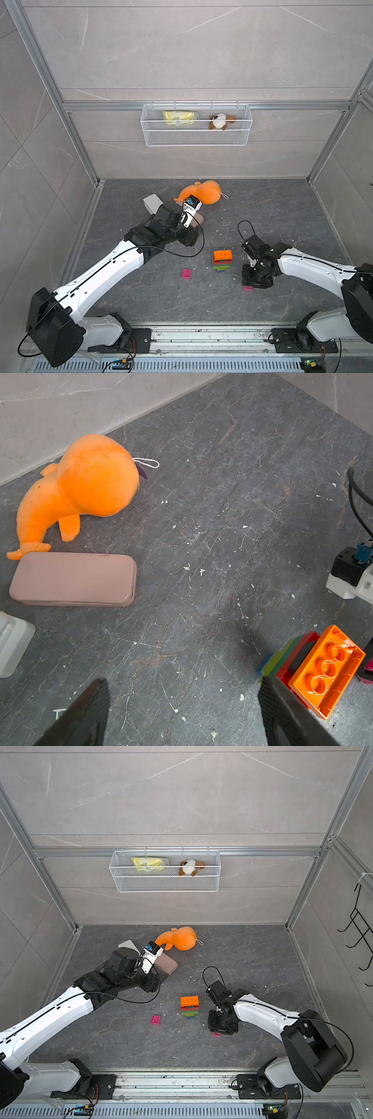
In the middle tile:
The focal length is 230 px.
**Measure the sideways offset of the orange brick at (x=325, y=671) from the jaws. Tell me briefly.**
11.5 centimetres right, approximately.

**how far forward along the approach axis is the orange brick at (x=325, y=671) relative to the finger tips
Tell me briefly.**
Close to 6.7 centimetres.

